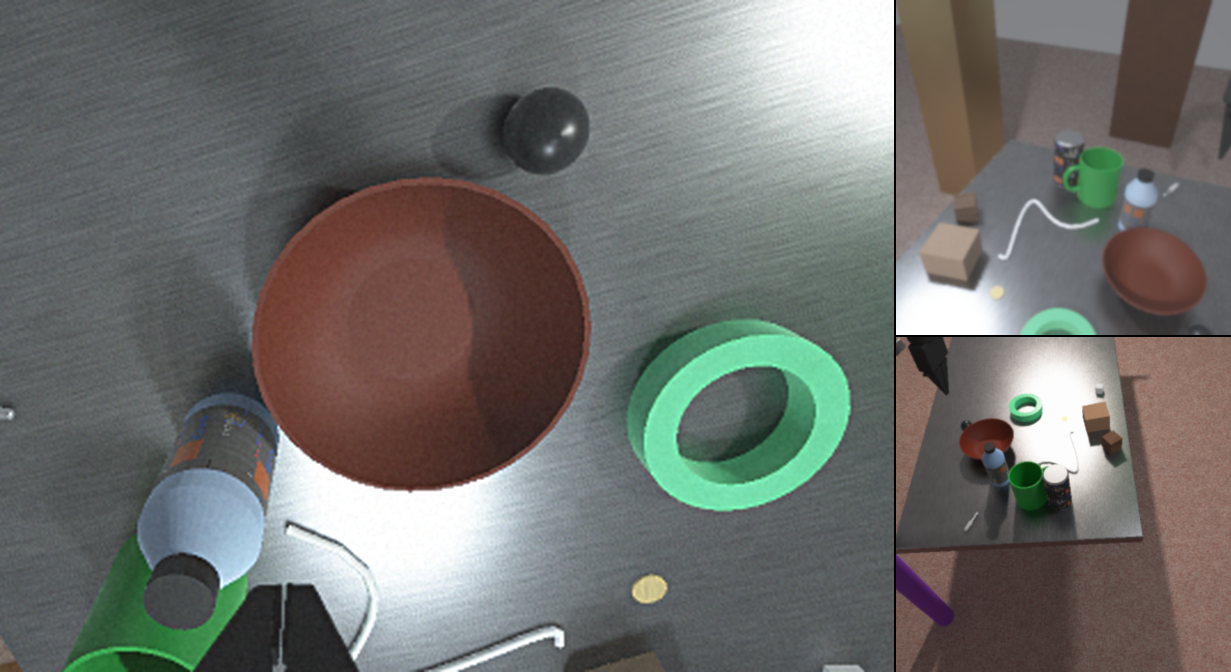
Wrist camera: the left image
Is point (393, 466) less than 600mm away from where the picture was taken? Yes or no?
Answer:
Yes.
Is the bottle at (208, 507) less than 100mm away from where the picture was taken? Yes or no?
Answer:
No.
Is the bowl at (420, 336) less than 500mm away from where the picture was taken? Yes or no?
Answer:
Yes.
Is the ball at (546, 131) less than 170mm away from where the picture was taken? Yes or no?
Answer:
No.
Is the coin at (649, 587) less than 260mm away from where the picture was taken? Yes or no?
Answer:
No.
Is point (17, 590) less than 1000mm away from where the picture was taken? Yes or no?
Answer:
Yes.
